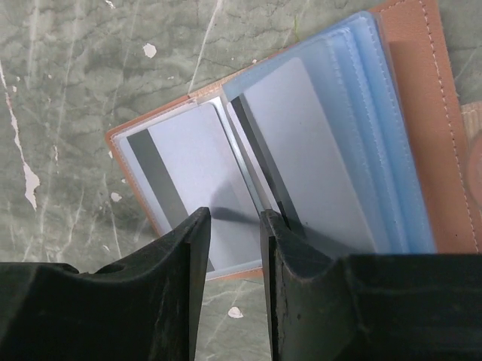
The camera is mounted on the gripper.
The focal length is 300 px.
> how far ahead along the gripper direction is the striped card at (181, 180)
1.8 cm
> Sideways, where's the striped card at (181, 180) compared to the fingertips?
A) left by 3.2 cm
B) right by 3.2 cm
A
